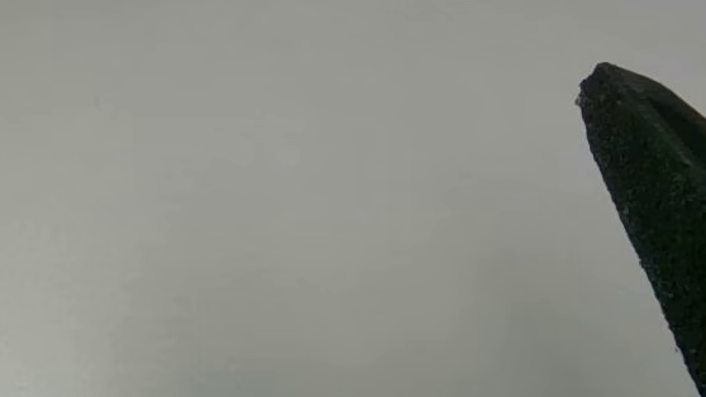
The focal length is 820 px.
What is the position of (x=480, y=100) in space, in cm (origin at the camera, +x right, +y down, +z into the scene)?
(4.9, -4.0, 33.8)

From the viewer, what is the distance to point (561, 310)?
272 millimetres

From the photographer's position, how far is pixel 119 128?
31.4cm

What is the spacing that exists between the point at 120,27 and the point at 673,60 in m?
0.237

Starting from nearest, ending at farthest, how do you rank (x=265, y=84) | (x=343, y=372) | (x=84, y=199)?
(x=343, y=372)
(x=84, y=199)
(x=265, y=84)

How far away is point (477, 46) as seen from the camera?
14.22 inches

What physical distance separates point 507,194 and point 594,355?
0.217ft

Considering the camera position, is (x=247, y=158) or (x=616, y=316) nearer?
(x=616, y=316)

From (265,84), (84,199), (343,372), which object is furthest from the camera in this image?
(265,84)

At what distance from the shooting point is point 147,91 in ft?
1.083

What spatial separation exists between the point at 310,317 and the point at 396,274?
3.3 cm

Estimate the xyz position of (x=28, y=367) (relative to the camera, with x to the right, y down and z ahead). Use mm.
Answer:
(-99, 52, 242)

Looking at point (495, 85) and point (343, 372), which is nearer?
point (343, 372)

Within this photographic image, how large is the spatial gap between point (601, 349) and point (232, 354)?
0.109 meters

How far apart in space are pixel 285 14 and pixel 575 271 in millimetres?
172

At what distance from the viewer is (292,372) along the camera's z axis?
248 mm

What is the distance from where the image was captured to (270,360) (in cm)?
25.0

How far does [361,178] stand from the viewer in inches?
11.97

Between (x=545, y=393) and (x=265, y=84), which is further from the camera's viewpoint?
(x=265, y=84)

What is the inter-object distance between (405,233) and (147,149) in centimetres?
10.2

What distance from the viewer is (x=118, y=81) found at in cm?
33.4

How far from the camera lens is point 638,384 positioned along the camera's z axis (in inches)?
10.06

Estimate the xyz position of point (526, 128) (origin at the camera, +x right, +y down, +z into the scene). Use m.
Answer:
(0.064, -0.028, 0.327)
